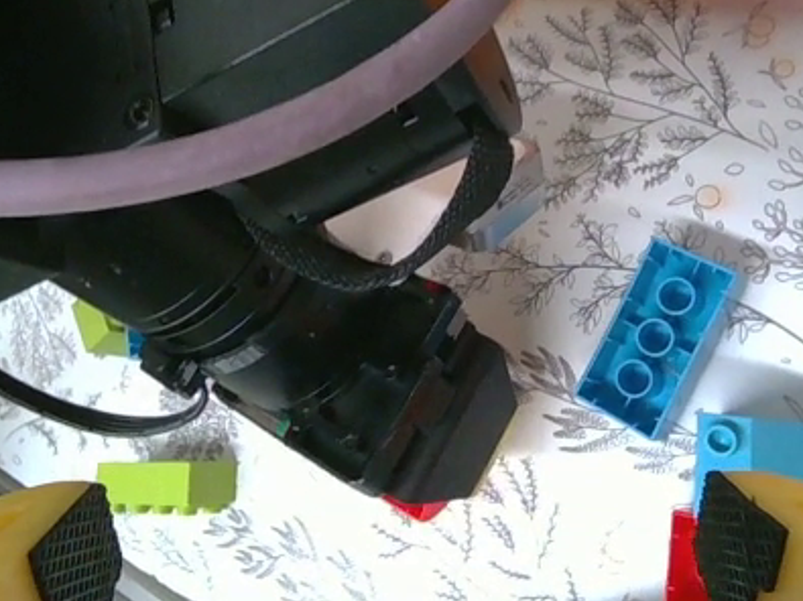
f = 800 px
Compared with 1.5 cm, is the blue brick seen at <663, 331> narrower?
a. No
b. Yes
a
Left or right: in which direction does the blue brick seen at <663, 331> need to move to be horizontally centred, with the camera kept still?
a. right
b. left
b
